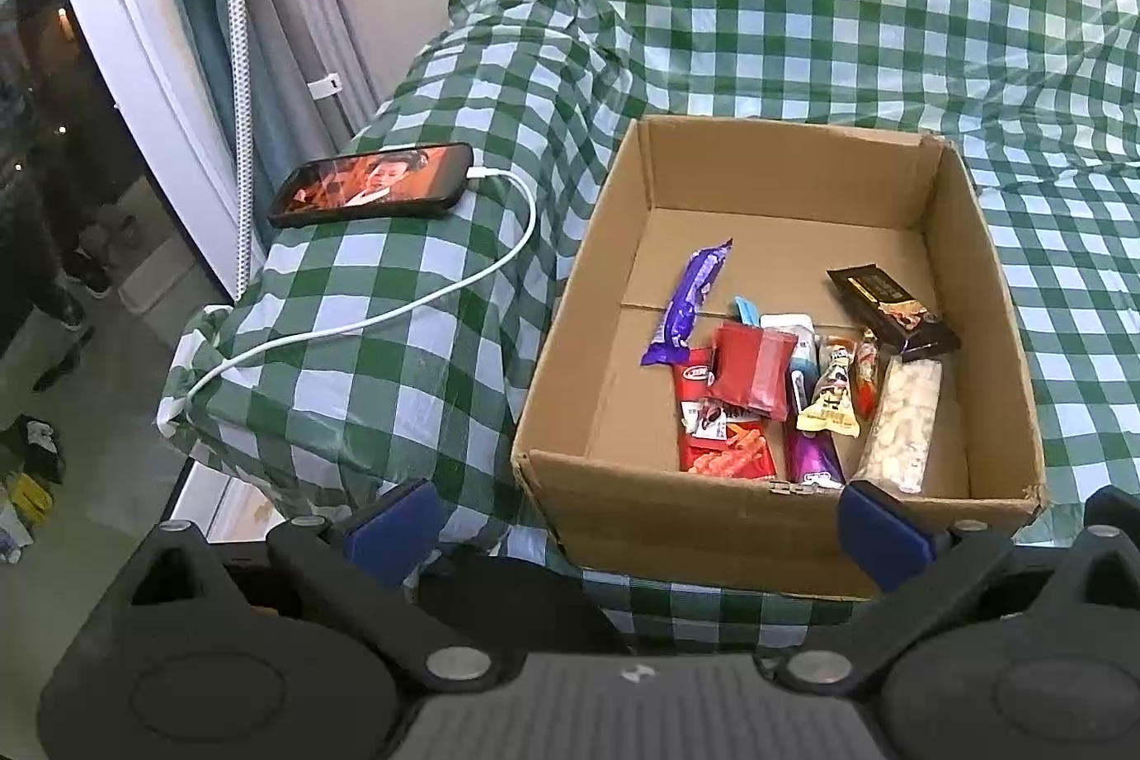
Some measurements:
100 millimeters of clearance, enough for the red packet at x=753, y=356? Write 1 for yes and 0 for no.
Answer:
1
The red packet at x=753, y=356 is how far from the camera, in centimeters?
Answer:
Roughly 41.6 centimeters.
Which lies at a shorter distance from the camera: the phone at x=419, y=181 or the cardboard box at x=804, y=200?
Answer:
That would be the phone.
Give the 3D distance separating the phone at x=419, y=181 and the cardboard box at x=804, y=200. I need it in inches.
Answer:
That's roughly 13.2 inches.
